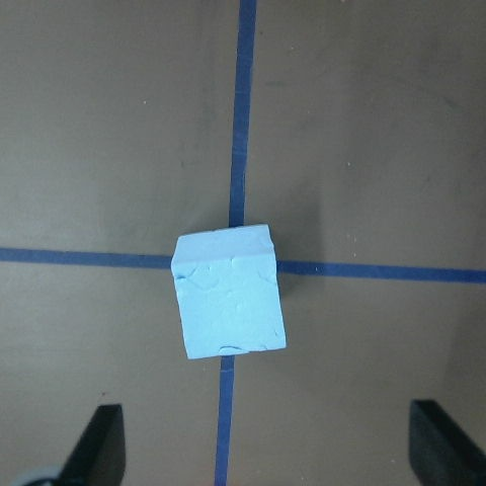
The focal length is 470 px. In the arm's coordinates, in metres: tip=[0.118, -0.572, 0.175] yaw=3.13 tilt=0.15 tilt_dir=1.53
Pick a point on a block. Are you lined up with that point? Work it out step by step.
Block: pixel (223, 268)
Going straight down, the gripper lands at: (250, 292)
Gap right in the picture ≈ -0.015 m
Gap up in the picture ≈ 0.015 m
Picture right, in the arm's axes = (cos(yaw), sin(yaw)) = (cos(3.13), sin(3.13)) = (-1.000, 0.012)
Picture up, in the arm's axes = (-sin(yaw), cos(yaw)) = (-0.012, -1.000)
Move = gap right × picture right + gap up × picture up = -0.015 × (-1.000, 0.012) + 0.015 × (-0.012, -1.000) = (0.015, -0.015) m
Target = tip + move = (0.118, -0.572) + (0.015, -0.015) = (0.133, -0.587) m
Distance to move = √(0.015² + (-0.015)²) = 0.021 m
Lined up (within 0.02 m)? 0.021 ≥ 0.02, so no
